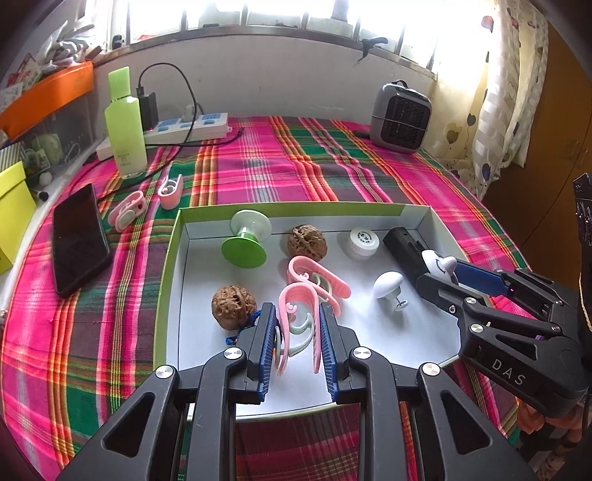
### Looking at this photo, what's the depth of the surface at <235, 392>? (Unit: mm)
64 millimeters

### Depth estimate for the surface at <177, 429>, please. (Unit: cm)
5.0 centimeters

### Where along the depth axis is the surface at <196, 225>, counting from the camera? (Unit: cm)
17.5 centimeters

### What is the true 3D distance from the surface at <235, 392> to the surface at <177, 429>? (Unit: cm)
2.6 centimeters

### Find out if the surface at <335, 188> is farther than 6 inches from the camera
yes

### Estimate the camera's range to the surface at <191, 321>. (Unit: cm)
13.8 centimeters

